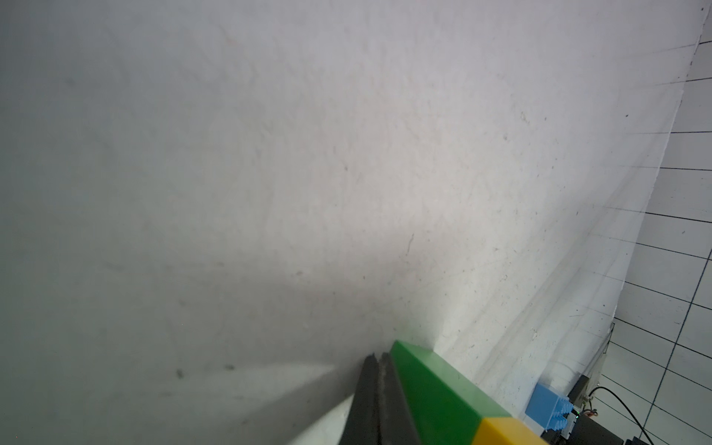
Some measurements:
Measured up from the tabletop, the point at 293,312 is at 0.0 centimeters.
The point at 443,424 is 2.6 centimeters above the tabletop.
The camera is 6.1 centimeters above the tabletop.
